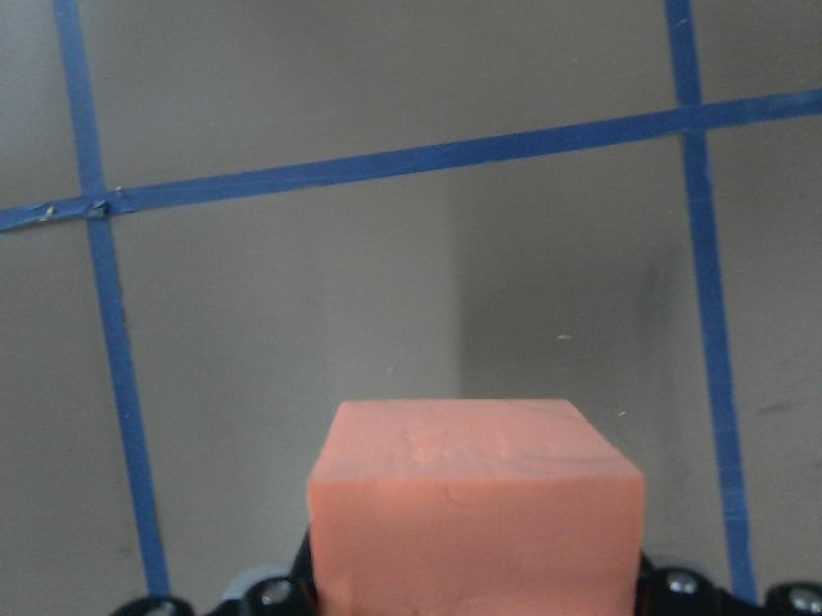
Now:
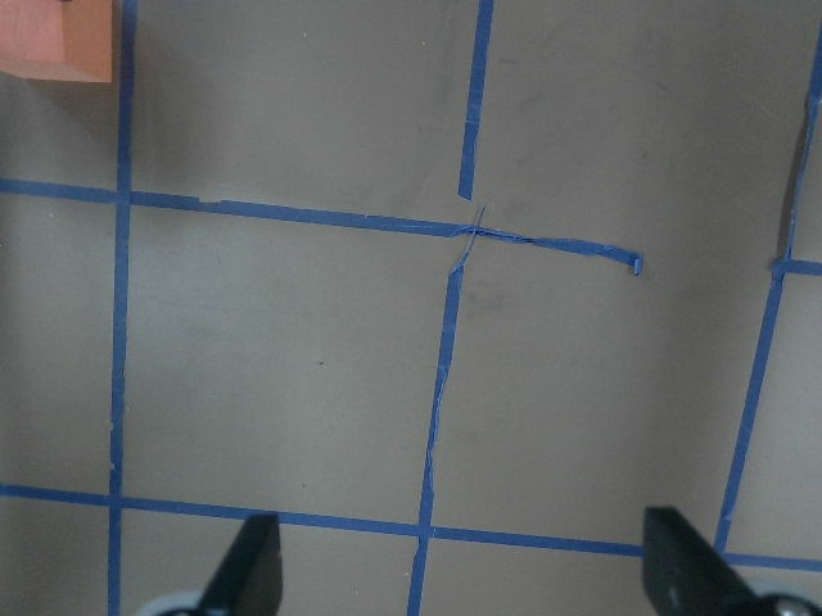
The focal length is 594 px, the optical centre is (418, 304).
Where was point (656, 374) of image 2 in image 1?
out of view
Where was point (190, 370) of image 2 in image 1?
out of view
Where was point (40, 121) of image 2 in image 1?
out of view
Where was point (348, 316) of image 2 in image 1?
out of view
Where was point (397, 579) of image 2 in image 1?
out of view
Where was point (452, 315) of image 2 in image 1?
out of view
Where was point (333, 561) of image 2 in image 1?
out of view
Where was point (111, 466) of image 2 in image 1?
out of view
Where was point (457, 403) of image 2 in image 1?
out of view
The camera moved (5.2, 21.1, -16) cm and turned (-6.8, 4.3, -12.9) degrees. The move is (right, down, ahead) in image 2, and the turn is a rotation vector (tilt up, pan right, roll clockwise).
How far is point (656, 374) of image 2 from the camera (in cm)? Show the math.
Match in image 1: out of view, so can't triangulate
Depth by eye: about 45.6 cm
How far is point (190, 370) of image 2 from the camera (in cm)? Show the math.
Match in image 1: out of view, so can't triangulate
Depth by eye: about 45.6 cm
